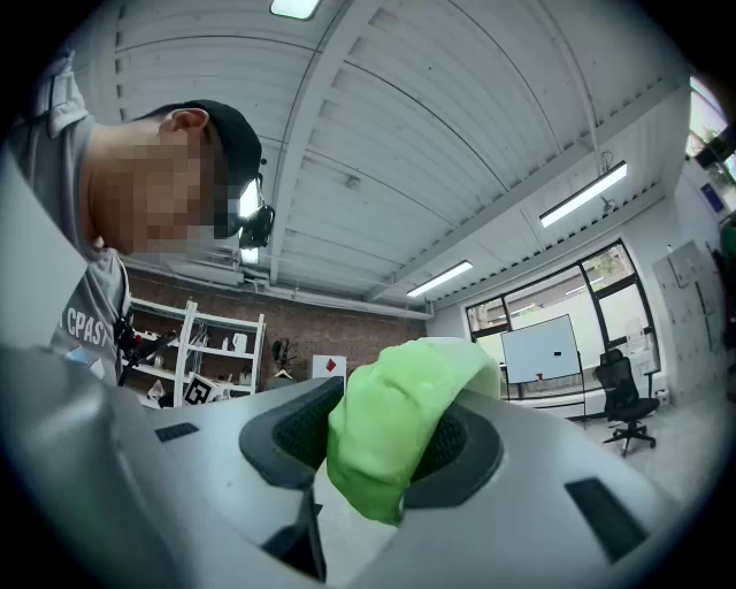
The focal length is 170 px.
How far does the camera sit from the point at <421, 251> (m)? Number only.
2.471

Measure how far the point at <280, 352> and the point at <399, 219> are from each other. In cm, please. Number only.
248.8

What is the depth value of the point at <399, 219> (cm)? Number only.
190.3

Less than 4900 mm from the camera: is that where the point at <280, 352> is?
yes

